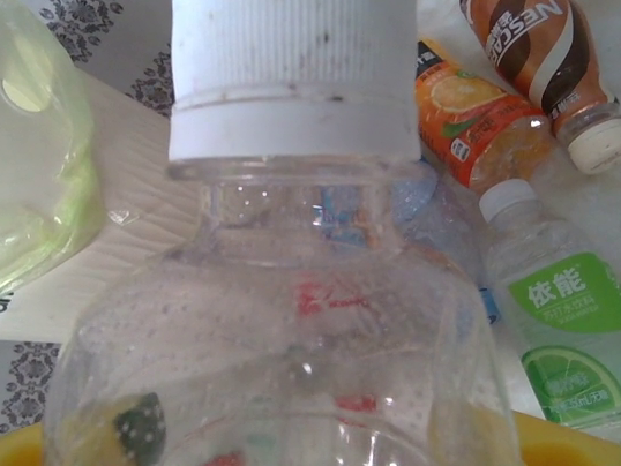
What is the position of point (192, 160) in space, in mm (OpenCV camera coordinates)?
(-21, -13, 81)

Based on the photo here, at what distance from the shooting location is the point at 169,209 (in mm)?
361

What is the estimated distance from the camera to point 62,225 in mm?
295

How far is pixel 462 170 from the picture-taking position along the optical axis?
29.2cm

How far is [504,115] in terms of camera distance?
274 mm

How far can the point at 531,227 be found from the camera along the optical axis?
0.838 feet

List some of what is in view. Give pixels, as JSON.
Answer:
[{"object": "white-capped bottle", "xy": [293, 313]}]

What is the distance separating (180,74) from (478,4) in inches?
11.67

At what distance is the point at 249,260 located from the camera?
0.259 feet

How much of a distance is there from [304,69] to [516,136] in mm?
239

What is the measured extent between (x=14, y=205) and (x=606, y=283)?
332 millimetres

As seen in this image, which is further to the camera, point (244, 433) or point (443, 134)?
point (443, 134)

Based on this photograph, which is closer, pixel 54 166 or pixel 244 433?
pixel 244 433

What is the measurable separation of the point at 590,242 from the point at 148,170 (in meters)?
0.31

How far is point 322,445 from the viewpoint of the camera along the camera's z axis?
2.53 inches

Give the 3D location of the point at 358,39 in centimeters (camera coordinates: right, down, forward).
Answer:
(0.8, -3.3, 7.9)

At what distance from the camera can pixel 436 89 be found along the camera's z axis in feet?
1.02

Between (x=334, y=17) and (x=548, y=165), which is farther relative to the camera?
(x=548, y=165)
